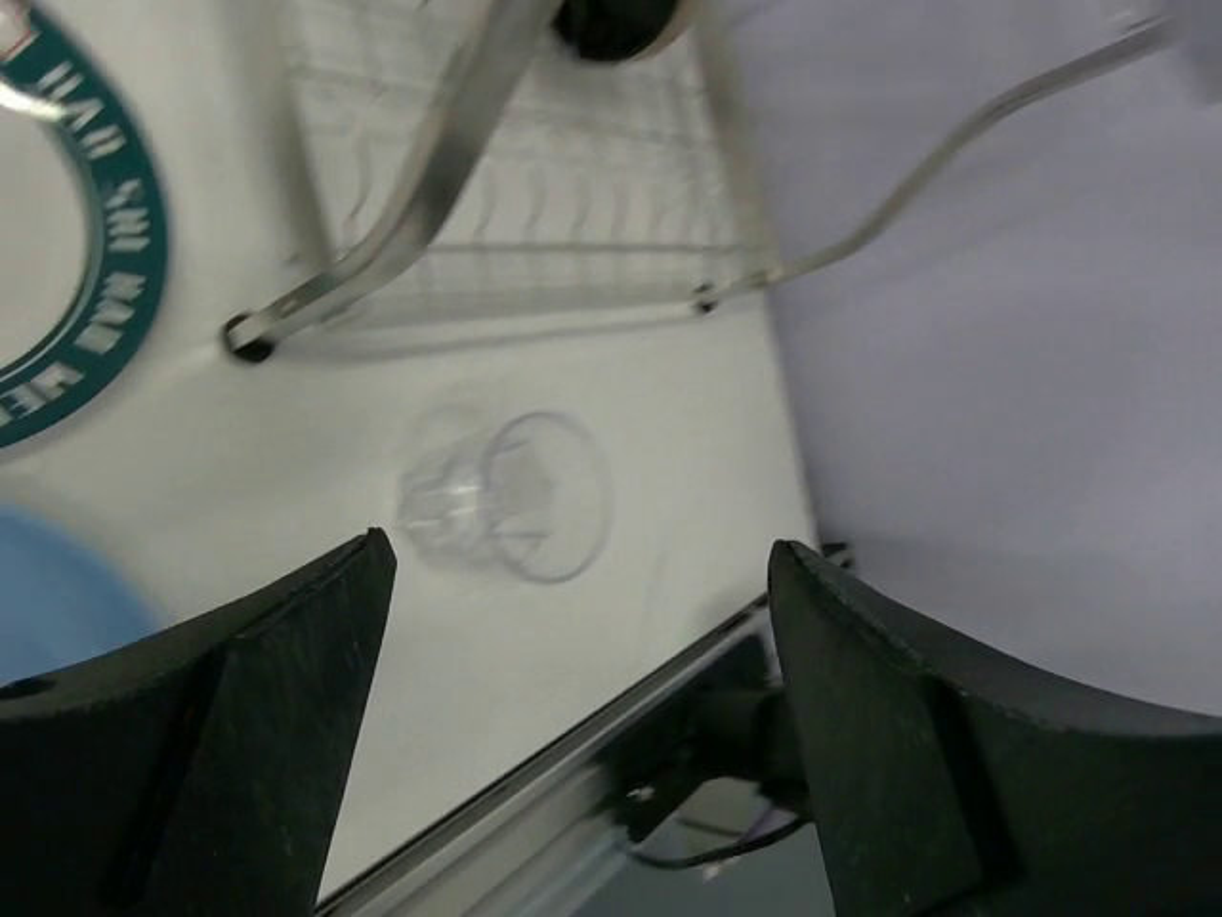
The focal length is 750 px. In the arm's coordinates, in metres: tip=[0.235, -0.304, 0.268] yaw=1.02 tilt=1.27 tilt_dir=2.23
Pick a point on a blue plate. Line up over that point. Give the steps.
Blue plate: pixel (69, 610)
Where the gripper would land: (152, 590)
Offset right in the image ~ -0.031 m
Offset up in the image ~ -0.009 m
Image right, in the arm's axes = (cos(yaw), sin(yaw)) = (cos(1.02), sin(1.02)) = (0.523, 0.852)
Image up, in the arm's axes = (-sin(yaw), cos(yaw)) = (-0.852, 0.523)
Move = offset right * image right + offset up * image up = -0.031 * (0.523, 0.852) + (-0.009) * (-0.852, 0.523) = (-0.009, -0.031) m
Goal = tip + move = (0.235, -0.304) + (-0.009, -0.031) = (0.226, -0.335) m
Distance to move = sqrt((-0.009)**2 + (-0.031)**2) = 0.032 m
Lined up to begin with (within 0.02 m)? 0.032 >= 0.02, so no
